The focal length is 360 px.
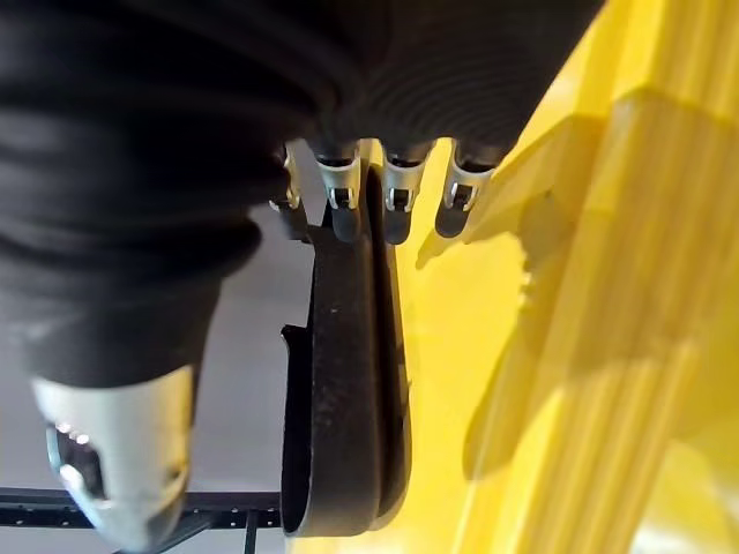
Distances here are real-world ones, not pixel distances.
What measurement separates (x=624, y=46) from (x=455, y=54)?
3.41 inches

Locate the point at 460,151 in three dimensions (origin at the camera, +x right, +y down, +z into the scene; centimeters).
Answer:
(2.9, -3.9, 9.9)

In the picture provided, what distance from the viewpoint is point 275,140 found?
0.06 metres

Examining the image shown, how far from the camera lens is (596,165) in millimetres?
118

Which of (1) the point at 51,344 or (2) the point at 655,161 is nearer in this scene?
(1) the point at 51,344

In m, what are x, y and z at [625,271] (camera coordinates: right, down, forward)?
(0.089, -0.007, 0.119)

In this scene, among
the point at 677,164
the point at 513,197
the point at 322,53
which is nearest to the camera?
the point at 322,53

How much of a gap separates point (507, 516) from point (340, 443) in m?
0.13

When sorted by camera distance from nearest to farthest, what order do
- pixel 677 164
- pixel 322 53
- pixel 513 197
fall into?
1. pixel 322 53
2. pixel 677 164
3. pixel 513 197

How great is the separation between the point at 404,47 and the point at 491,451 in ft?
0.54

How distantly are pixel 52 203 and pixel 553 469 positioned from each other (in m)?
0.16

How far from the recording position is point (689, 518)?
0.418 feet

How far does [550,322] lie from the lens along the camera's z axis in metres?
0.13

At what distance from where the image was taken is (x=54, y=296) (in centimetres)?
5.9

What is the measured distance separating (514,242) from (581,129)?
0.05m

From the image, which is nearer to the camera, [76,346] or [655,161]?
[76,346]

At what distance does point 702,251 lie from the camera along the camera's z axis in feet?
0.38

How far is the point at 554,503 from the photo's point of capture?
0.14 metres

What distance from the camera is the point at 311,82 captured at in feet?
0.20

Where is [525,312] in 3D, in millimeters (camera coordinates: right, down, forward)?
(70, 7, 148)

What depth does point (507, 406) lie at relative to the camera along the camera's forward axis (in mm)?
158

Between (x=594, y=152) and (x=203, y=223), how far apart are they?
12.4 cm

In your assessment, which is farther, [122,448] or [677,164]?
[677,164]
